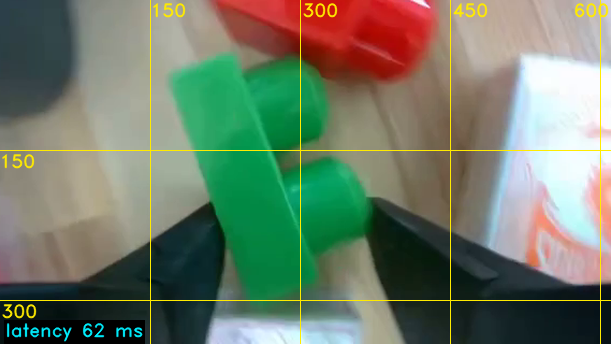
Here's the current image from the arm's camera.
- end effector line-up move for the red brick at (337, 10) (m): right 0.006 and up 0.059
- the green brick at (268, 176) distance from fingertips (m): 0.032
